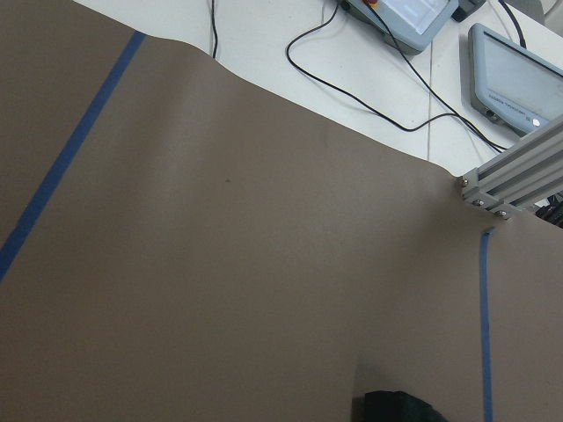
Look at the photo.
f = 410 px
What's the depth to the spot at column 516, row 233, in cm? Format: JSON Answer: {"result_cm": 46.4}
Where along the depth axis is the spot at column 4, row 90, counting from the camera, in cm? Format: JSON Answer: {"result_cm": 30.9}
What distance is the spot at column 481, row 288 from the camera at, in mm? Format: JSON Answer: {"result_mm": 410}
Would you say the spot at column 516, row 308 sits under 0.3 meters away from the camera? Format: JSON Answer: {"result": false}
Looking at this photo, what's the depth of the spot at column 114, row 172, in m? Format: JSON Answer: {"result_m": 0.315}
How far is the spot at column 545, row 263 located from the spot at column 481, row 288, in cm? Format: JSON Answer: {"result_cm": 11.4}
